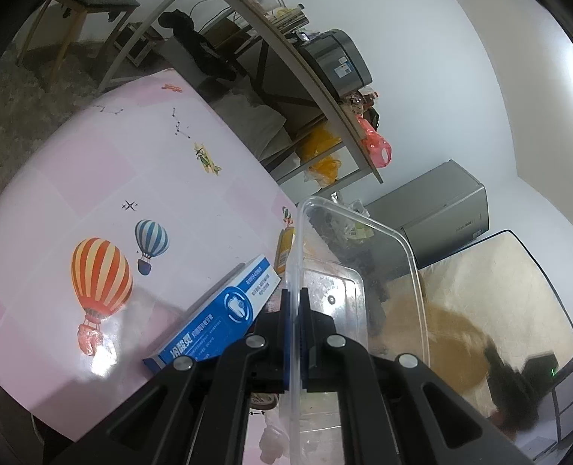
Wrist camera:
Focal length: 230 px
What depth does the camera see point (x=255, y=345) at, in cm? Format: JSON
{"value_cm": 7.4}
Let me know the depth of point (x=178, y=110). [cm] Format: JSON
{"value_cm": 34.9}
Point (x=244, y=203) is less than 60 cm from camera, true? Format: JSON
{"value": true}
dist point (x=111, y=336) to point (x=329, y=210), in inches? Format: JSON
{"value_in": 7.7}
